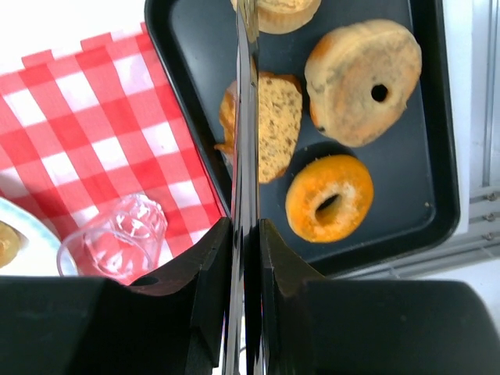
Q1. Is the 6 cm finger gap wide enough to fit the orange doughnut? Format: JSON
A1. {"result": false}

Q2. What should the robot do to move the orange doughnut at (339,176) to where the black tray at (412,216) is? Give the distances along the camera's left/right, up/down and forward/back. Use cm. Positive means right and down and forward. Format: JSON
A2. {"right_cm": 10.2, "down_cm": 4.6, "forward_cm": 6.1}

